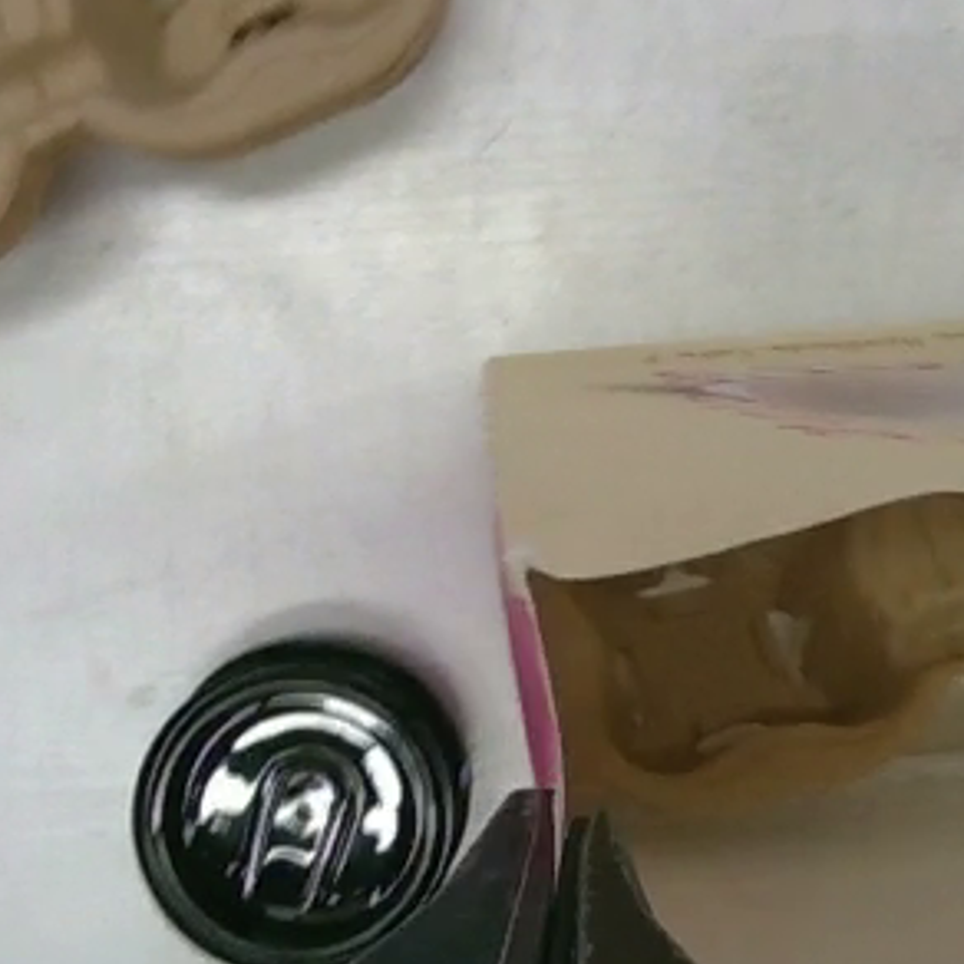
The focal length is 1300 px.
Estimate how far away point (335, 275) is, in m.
0.371
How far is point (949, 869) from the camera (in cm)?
33.1
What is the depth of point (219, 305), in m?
0.369
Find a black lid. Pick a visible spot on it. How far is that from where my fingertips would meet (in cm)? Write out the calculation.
Where the fingertips would meet: pixel (563, 831), depth ≈ 14.9 cm
Black lid: pixel (302, 797), depth ≈ 37.3 cm
Ahead = object depth - fingertip depth = 37.3 - 14.9 = 22.4 cm
Right of the fingertips ≈ -8.3 cm
Down from the fingertips ≈ 1.6 cm
Distance = √(ahead² + right² + down²) = √(22.4² + (-8.3)² + 1.6²) = 23.9 cm
